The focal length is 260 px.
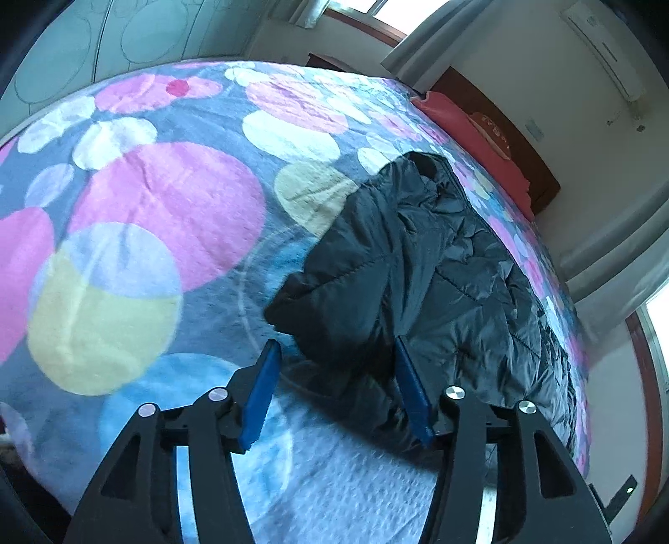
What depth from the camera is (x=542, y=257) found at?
89.7cm

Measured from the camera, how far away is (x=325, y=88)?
497 millimetres

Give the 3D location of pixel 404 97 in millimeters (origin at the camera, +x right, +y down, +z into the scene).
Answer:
(363, -981, 1091)

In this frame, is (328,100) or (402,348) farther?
(328,100)

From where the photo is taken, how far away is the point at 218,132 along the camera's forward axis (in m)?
0.227

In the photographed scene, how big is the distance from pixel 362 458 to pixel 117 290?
0.629ft

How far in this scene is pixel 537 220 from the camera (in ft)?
4.741

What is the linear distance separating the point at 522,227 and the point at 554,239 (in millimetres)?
639

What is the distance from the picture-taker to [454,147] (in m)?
0.946

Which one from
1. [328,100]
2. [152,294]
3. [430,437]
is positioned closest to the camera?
[430,437]

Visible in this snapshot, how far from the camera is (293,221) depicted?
214 mm

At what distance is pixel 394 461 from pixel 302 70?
816 mm

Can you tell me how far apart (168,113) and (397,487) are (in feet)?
1.406

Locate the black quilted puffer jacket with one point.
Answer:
[439,268]

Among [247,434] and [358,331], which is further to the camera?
[358,331]

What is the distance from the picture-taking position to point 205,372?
0.127 metres

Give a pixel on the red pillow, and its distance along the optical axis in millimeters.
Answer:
(469, 128), 1089 millimeters

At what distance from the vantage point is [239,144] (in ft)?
0.760

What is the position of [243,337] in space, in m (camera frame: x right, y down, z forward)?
(-0.058, 0.035, 0.148)
